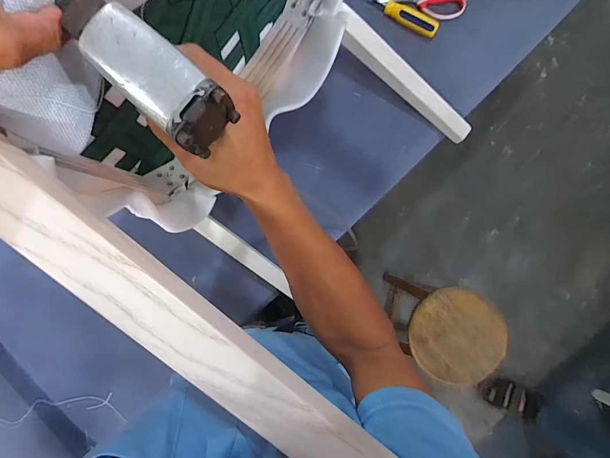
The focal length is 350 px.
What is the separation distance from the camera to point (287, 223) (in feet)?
1.045

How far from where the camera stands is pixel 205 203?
0.607m

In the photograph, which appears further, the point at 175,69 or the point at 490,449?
the point at 490,449

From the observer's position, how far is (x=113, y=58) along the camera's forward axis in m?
0.203

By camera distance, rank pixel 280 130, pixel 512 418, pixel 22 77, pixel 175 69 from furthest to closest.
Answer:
pixel 512 418, pixel 280 130, pixel 22 77, pixel 175 69

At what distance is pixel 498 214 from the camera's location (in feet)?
4.824

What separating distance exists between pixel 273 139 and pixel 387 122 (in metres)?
0.236

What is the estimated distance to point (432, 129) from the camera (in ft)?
2.412

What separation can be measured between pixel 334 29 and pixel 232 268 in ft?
1.563

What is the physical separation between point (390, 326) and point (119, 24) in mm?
341

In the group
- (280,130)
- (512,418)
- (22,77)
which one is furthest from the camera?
(512,418)

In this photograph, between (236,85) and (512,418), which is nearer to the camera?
(236,85)

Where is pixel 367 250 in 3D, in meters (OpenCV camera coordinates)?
(0.254, 0.090, 1.433)

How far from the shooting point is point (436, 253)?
58.48 inches

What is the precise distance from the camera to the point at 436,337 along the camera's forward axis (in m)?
0.984

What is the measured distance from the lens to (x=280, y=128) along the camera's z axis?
0.709m

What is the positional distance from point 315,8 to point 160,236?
518mm

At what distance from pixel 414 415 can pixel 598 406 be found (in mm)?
1678

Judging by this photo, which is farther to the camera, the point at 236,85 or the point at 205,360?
the point at 236,85

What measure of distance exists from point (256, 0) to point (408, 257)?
1.121m

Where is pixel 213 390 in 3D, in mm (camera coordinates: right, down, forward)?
(-56, 98, 204)

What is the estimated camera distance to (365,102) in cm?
72.9

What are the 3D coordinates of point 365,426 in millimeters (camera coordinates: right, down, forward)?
(50, 162, 280)
